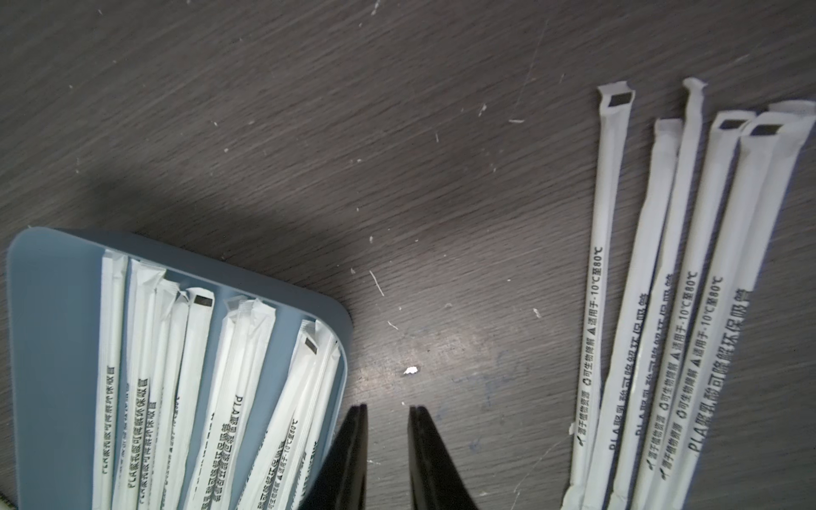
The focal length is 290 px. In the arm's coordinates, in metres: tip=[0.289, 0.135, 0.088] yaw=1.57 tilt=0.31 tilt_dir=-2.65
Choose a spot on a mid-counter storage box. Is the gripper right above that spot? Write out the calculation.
Mid-counter storage box: at (63, 259)
Where the gripper would land: (418, 320)
Gap right in the picture ~ -0.201 m
Gap up in the picture ~ 0.033 m
Picture right, in the arm's axes = (cos(yaw), sin(yaw)) = (cos(1.57), sin(1.57)) = (0.001, 1.000)
Picture up, in the arm's axes = (-sin(yaw), cos(yaw)) = (-1.000, 0.001)
Move = gap right * picture right + gap up * picture up = -0.201 * (0.001, 1.000) + 0.033 * (-1.000, 0.001) = (-0.033, -0.201) m
New position = tip + move = (0.289, 0.135) + (-0.033, -0.201) = (0.256, -0.066) m
Length of the move = sqrt((-0.033)**2 + (-0.201)**2) = 0.204 m
Lined up (within 0.02 m)? 0.204 >= 0.02, so no
